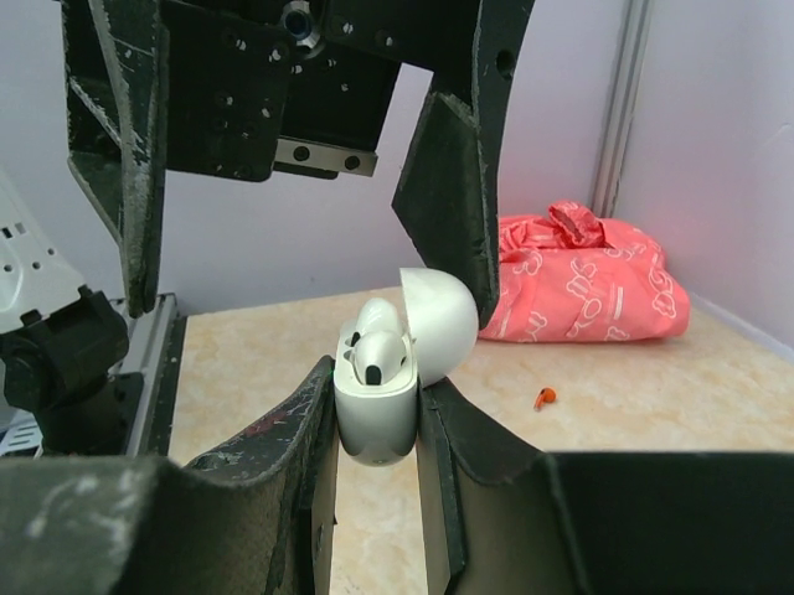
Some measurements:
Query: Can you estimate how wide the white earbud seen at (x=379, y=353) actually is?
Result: 13 mm
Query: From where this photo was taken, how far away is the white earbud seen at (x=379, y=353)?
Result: 116 mm
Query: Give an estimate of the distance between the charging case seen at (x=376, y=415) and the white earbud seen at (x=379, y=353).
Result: 15 mm
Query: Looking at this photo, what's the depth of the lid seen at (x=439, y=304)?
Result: 115 mm
